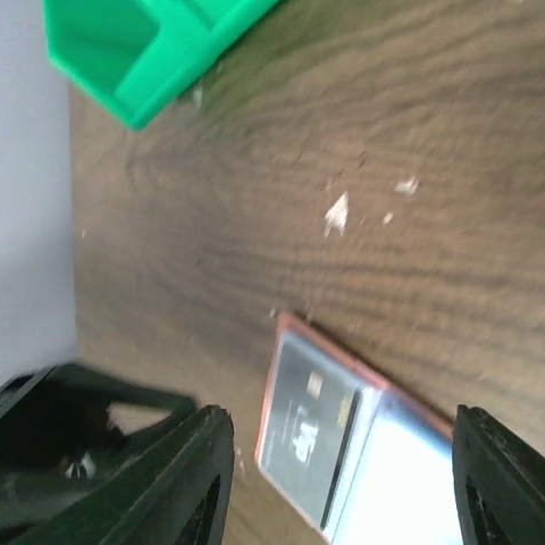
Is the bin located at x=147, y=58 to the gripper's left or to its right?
left
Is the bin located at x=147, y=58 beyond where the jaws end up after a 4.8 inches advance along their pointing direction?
Yep.
